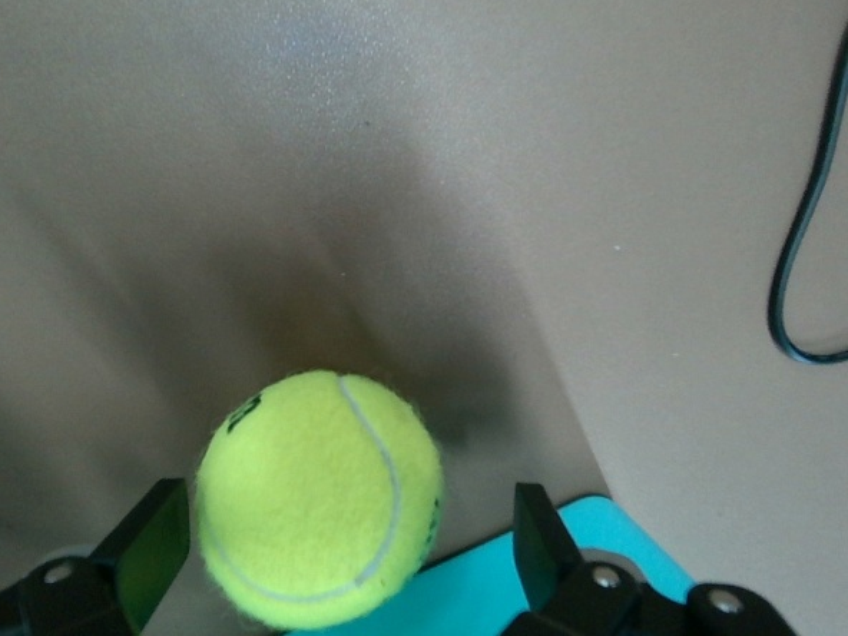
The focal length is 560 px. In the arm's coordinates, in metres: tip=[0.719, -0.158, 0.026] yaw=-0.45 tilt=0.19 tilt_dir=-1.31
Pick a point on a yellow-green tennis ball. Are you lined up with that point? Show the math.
Yellow-green tennis ball: at (321, 479)
Going straight down, the gripper lands at: (356, 496)
Error right in the image ~ -0.009 m
Error up in the image ~ 0.026 m
Image right, in the arm's axes = (cos(yaw), sin(yaw)) = (cos(-0.45), sin(-0.45)) = (0.900, -0.435)
Image up, in the arm's axes = (-sin(yaw), cos(yaw)) = (0.435, 0.900)
Move = error right * image right + error up * image up = -0.009 * (0.900, -0.435) + 0.026 * (0.435, 0.900) = (0.003, 0.027) m
Target = tip + move = (0.719, -0.158) + (0.003, 0.027) = (0.722, -0.131) m
Length of the move = sqrt(0.003**2 + 0.027**2) = 0.027 m
Lined up (within 0.02 m)? 0.027 >= 0.02, so no
